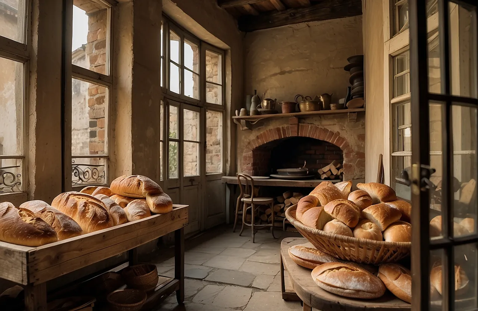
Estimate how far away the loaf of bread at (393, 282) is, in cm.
119.4
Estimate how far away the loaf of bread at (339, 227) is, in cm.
135.3
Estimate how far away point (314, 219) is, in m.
1.48
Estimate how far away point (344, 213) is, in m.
1.43
